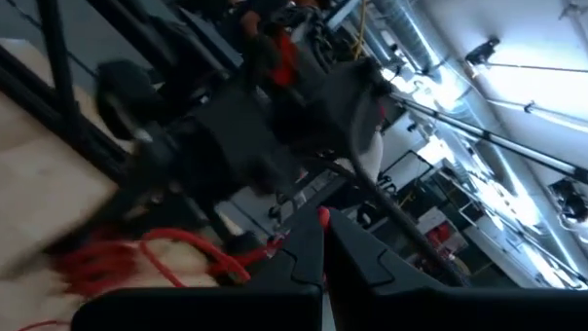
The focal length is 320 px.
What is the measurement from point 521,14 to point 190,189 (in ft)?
12.011

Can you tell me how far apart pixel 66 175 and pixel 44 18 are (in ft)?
0.775

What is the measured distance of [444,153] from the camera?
453.3 centimetres

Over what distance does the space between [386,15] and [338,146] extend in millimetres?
4577

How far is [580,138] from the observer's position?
10.427 feet

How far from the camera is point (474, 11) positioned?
10.751 feet

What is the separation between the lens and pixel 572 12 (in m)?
2.401

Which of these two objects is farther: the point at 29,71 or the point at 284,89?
the point at 29,71

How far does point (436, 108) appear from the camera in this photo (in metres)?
4.350

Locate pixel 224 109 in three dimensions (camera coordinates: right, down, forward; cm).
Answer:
(-4.3, -3.4, 19.3)

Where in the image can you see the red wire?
[322, 216]

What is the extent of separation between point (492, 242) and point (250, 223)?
3.856 metres

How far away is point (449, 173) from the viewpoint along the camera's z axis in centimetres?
461.2

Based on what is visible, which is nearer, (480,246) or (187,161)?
(187,161)

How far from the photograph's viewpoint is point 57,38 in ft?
1.562

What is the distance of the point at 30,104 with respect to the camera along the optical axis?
49.5 cm

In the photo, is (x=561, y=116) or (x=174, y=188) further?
(x=561, y=116)

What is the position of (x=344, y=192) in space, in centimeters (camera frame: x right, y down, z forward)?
(42.4, 22.8, 268.4)
